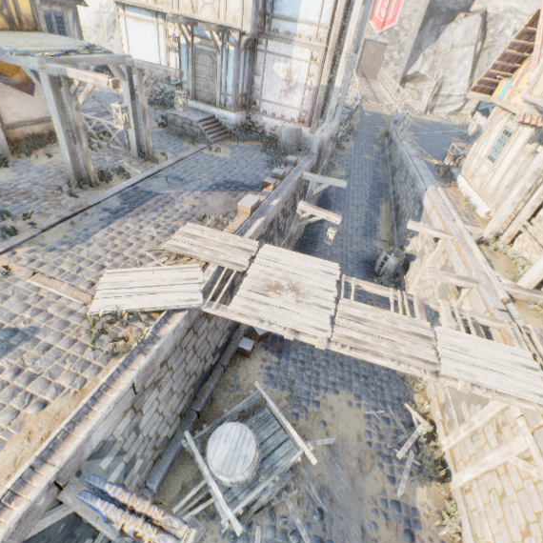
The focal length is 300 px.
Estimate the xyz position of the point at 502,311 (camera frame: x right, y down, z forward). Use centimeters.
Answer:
(566, 100, 737)

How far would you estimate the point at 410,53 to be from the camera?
1602 inches

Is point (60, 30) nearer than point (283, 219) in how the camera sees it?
No

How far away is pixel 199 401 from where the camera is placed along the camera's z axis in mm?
7631

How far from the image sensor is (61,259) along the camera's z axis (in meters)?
6.68

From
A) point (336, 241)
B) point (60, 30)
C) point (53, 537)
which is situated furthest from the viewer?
point (60, 30)

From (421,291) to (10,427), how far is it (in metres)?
11.9

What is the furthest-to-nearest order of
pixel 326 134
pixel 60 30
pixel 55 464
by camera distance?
pixel 60 30 > pixel 326 134 > pixel 55 464

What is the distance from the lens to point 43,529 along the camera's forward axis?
3972mm

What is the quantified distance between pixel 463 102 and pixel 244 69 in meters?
36.7

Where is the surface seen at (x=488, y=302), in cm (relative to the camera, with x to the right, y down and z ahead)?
(552, 80, 767)

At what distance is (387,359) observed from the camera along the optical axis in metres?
5.71

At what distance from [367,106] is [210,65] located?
18.3 metres

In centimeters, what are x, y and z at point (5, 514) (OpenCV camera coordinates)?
(-300, 275, 338)

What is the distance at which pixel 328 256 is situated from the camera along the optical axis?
14132 millimetres

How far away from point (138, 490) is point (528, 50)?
17851 mm

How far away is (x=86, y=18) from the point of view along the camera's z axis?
45.3 meters

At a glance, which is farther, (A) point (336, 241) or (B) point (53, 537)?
(A) point (336, 241)

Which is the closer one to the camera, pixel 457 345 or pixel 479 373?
pixel 479 373

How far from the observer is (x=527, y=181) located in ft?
29.6

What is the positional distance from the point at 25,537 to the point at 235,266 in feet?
17.0

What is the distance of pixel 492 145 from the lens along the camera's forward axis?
41.4ft

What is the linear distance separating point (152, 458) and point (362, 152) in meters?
21.4
